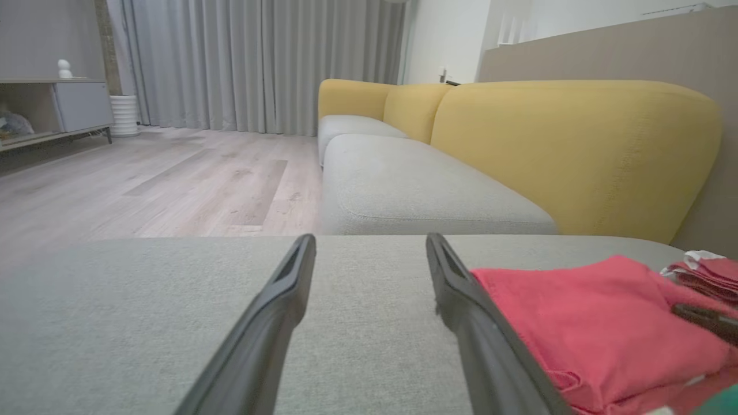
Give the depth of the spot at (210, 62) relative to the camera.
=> approximately 3005 mm
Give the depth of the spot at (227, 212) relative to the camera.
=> approximately 1295 mm
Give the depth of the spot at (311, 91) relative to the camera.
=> approximately 3291 mm
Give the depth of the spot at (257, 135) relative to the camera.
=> approximately 3143 mm
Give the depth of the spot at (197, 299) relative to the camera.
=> approximately 254 mm
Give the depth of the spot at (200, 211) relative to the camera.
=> approximately 1278 mm
